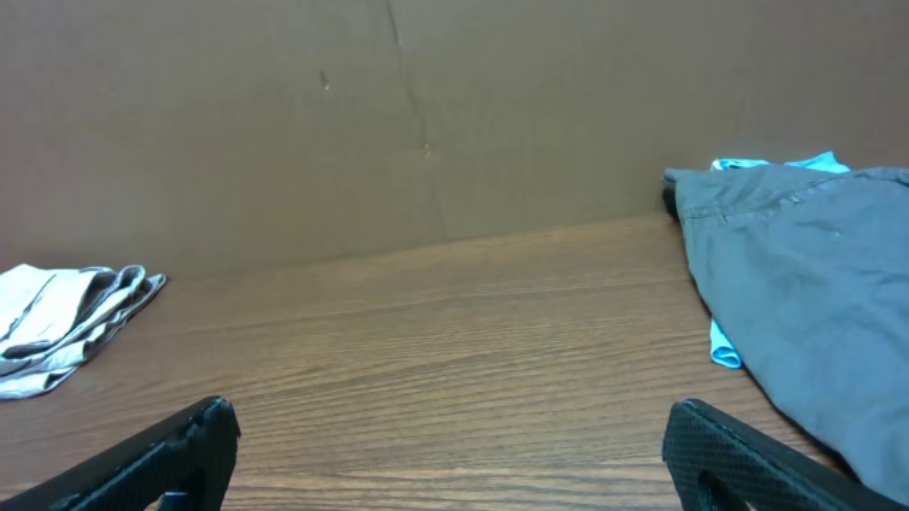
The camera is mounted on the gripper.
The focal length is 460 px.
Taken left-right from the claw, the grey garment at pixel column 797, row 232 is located thirty centimetres to the right.
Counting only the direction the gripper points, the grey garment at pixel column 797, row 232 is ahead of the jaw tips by thirty centimetres.
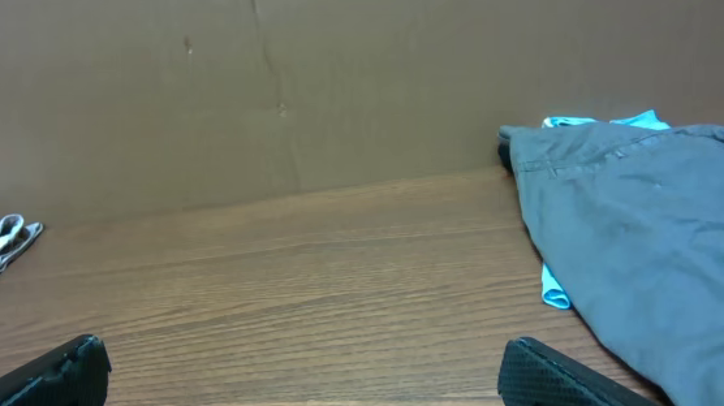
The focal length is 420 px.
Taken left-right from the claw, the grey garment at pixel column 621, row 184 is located thirty centimetres to the right.
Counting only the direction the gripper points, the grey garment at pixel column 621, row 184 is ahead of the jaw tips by thirty centimetres.
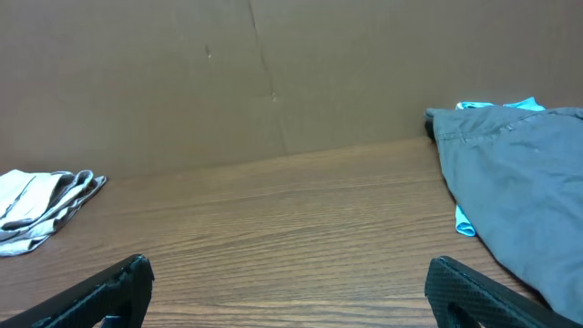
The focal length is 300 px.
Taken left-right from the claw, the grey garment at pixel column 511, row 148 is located thirty centimetres to the right.
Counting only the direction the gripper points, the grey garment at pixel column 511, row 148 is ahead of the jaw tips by thirty centimetres.
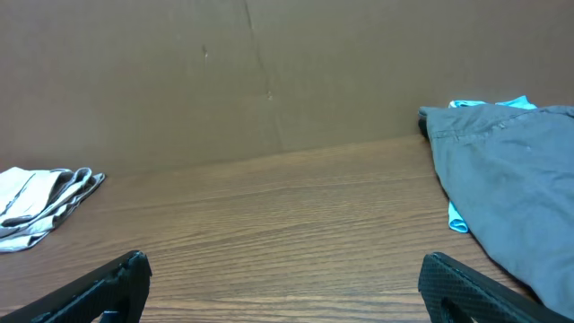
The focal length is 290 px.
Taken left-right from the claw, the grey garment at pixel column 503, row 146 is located thirty centimetres to the right.
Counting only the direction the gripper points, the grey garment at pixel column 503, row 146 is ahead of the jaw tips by thirty centimetres.
